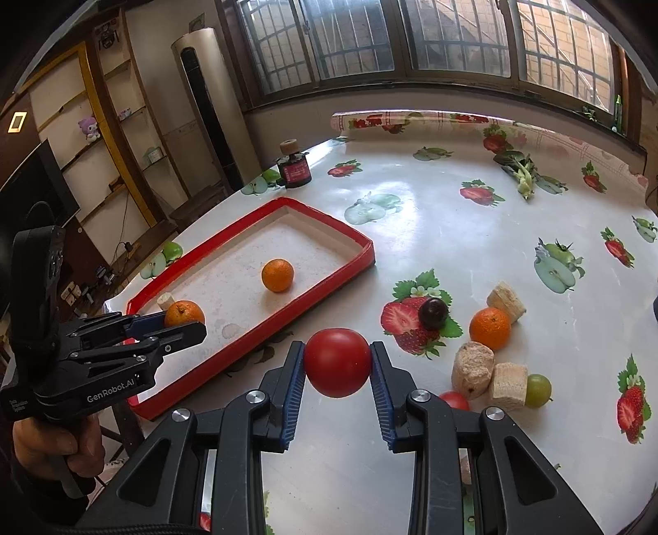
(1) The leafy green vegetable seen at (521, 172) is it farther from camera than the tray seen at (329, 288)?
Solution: yes
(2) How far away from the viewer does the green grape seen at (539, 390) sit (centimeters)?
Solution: about 12.6 centimeters
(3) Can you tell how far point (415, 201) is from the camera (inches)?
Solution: about 13.7 inches
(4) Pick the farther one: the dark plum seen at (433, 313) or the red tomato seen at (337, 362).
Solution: the dark plum
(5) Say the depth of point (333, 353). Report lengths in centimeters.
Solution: about 10.1 centimeters
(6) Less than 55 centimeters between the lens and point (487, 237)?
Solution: yes
